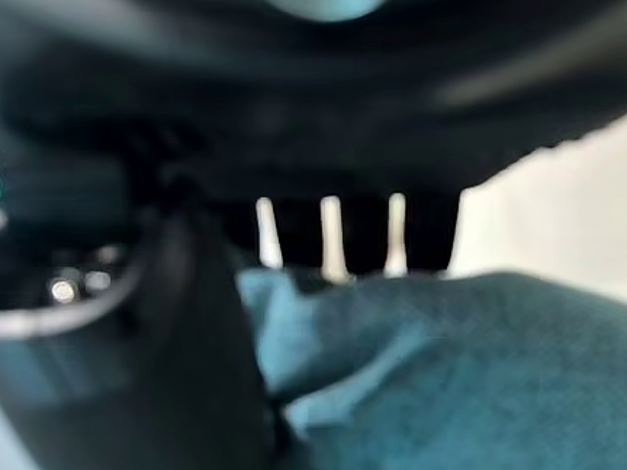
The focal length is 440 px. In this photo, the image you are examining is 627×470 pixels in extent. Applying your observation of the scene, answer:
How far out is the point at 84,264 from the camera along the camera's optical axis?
7.4cm

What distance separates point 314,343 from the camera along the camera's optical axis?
10.9 centimetres

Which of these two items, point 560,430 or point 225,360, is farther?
point 560,430

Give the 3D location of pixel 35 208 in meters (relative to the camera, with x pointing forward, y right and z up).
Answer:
(0.071, -0.042, 0.004)

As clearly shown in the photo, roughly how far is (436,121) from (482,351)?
0.06m

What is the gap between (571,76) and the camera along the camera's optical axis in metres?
0.06

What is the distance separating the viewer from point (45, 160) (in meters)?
0.07

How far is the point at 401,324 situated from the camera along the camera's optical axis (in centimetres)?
10.5

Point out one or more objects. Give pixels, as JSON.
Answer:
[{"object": "fabric", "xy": [514, 443]}]

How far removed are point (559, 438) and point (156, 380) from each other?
0.09 metres

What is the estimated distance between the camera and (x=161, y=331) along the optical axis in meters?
0.07

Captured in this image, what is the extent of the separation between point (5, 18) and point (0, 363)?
0.05m

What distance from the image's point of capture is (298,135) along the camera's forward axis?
6.6 centimetres

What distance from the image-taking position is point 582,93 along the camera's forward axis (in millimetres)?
63

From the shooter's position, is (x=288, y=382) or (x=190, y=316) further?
(x=288, y=382)

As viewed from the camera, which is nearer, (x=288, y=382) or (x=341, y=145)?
(x=341, y=145)

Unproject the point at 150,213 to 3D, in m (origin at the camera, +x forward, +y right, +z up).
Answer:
(0.071, -0.025, 0.003)
